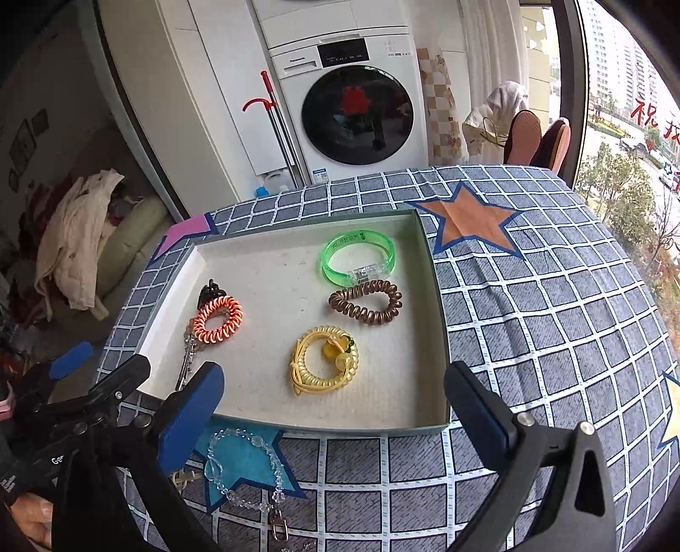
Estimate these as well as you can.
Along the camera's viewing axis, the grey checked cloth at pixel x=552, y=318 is 0.173 metres out.
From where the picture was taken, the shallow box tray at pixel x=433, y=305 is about 0.188 metres away.
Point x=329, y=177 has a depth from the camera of 1.204 metres.
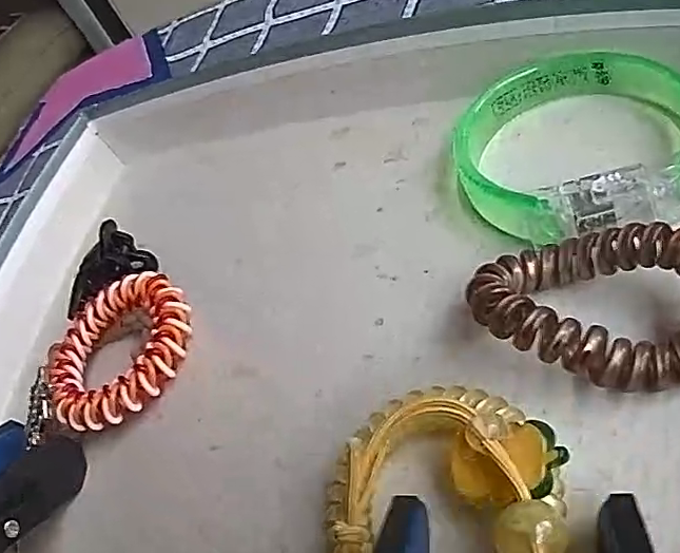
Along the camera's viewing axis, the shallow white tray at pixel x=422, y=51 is 0.209 metres out.
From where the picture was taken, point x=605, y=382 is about 0.127 metres away.
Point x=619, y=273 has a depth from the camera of 0.148 metres.
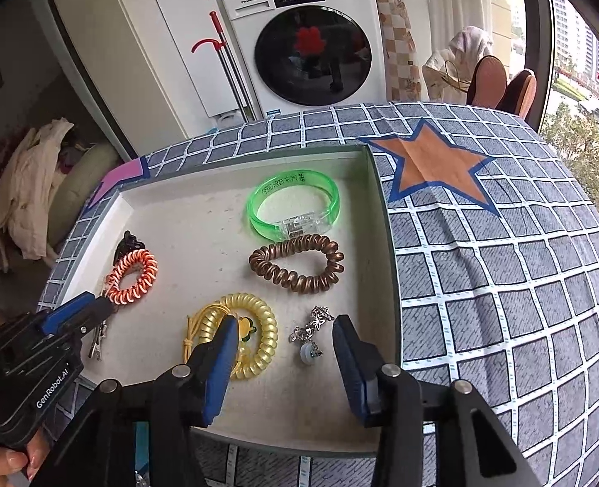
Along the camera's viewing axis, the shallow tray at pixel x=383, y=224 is 0.151 metres out.
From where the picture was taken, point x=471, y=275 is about 0.145 metres away.
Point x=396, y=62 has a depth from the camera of 0.905 metres.
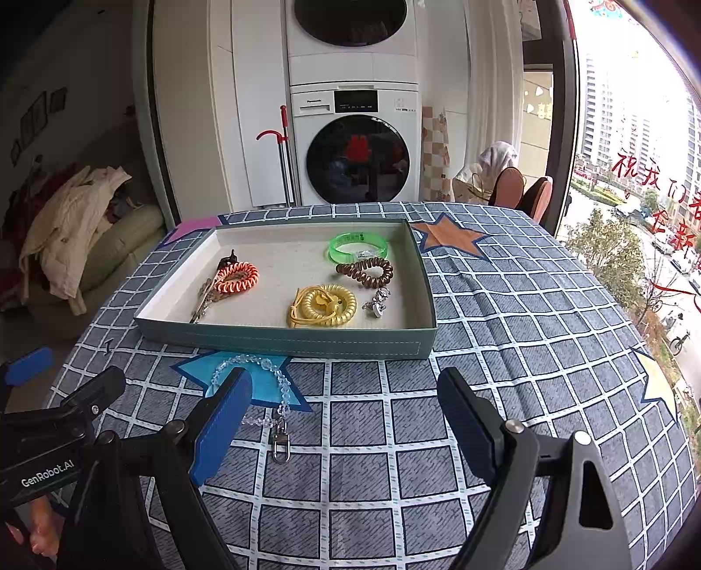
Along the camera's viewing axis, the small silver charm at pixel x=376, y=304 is 0.249 metres out.
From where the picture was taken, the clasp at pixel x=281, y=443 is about 0.154 metres away.
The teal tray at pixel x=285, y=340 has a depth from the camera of 0.203 metres.
